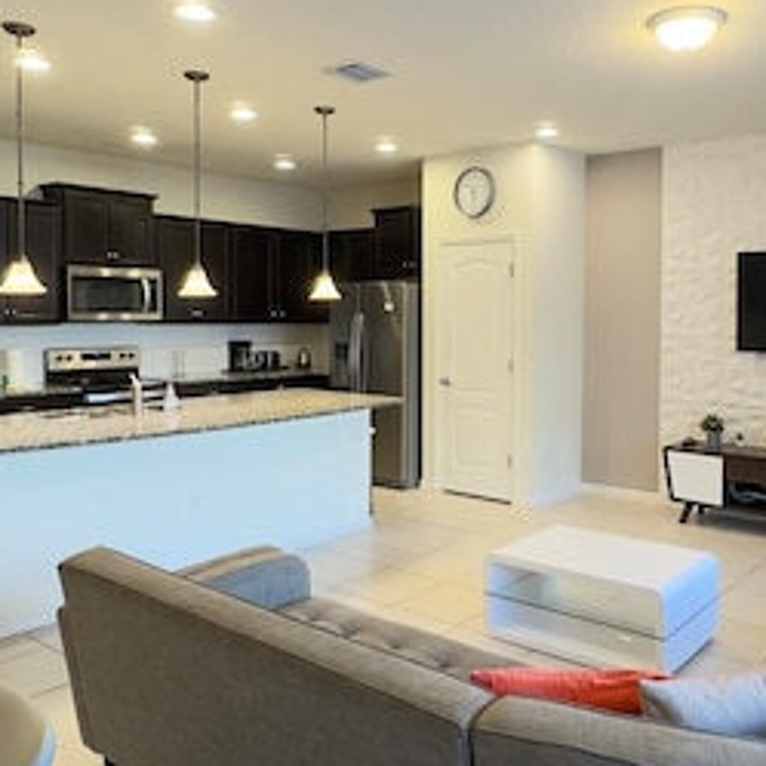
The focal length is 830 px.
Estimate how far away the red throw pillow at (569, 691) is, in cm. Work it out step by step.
Endpoints: (470, 674), (643, 699)
Physical size ≈ 33.9 cm
Apparent size = √((643 − 470)² + (699 − 674)²) = 175 px
Depth = focal length × physical size / apparent size = 830 × 33.9 / 175 = 160.8 cm
